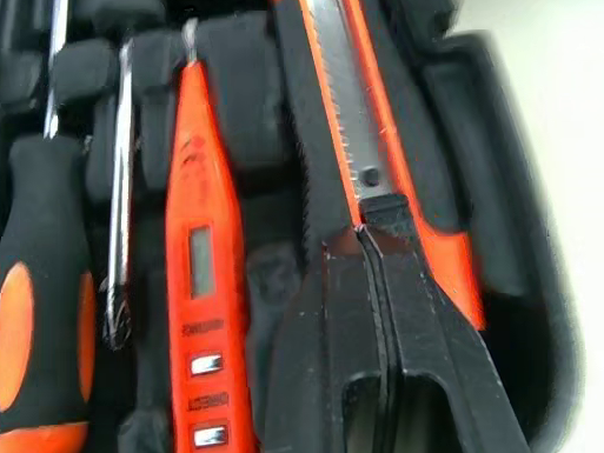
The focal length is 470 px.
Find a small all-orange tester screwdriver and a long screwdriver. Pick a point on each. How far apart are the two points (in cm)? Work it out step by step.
Small all-orange tester screwdriver: at (216, 441), depth ≈ 9.0 cm
Long screwdriver: at (34, 338), depth ≈ 10.0 cm
Offset across the image ≈ 4.5 cm
Depth offset = 10.0 − 9.0 = 1.0 cm
Distance = √(offset across the image² + depth offset²) = √(4.5² + 1.0²) = 4.6 cm
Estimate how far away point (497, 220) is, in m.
0.103
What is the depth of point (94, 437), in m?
0.102
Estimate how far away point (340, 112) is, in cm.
11.8
